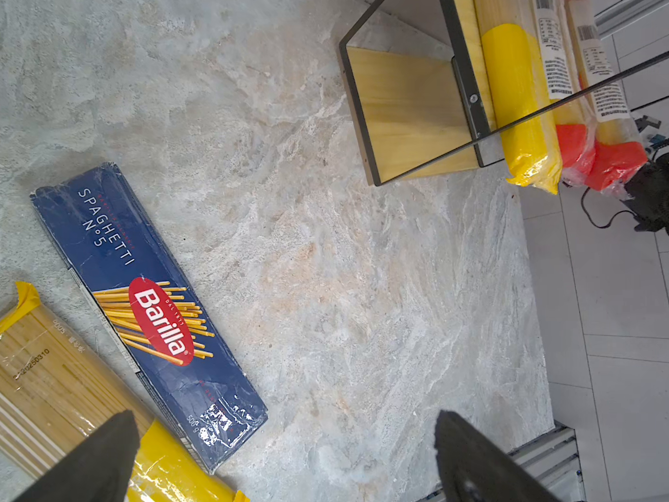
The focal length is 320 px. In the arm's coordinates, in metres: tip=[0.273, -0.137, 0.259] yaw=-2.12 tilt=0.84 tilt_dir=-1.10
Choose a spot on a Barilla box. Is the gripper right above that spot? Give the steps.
Barilla box: pixel (110, 245)
Spot straight below the gripper: (161, 351)
Gap right in the picture ≈ -0.048 m
Gap up in the picture ≈ 0.083 m
Picture right, in the arm's axes = (cos(yaw), sin(yaw)) = (cos(-2.12), sin(-2.12)) = (-0.522, -0.853)
Picture up, in the arm's axes = (-sin(yaw), cos(yaw)) = (0.853, -0.522)
Move = gap right * picture right + gap up * picture up = -0.048 * (-0.522, -0.853) + 0.083 * (0.853, -0.522) = (0.096, -0.002) m
Goal = tip + move = (0.273, -0.137) + (0.096, -0.002) = (0.369, -0.139) m
Length of the move = sqrt(0.096^2 + (-0.002)^2) = 0.096 m
Lined up (within 0.02 m)? 0.096 >= 0.02, so no
